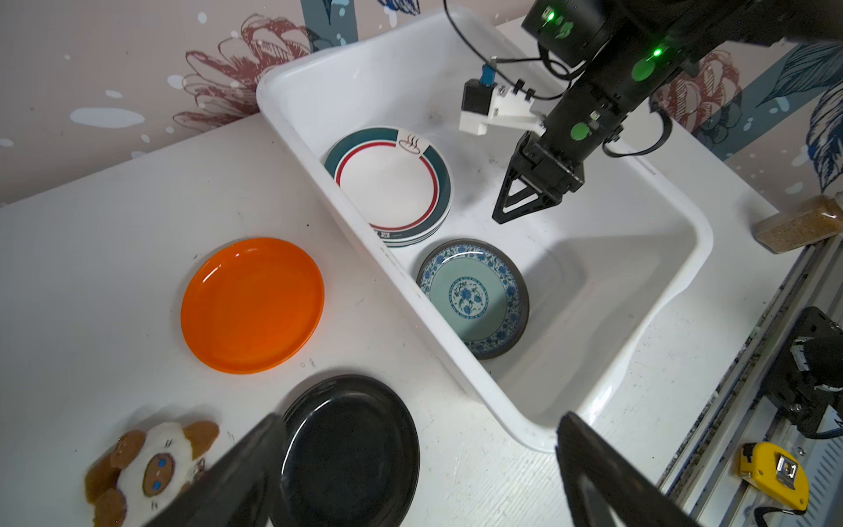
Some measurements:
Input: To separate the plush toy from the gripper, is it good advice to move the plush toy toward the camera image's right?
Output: no
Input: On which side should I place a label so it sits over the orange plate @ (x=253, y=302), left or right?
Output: left
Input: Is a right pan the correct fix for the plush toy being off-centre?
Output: no
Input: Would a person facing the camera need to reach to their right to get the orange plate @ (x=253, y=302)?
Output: yes
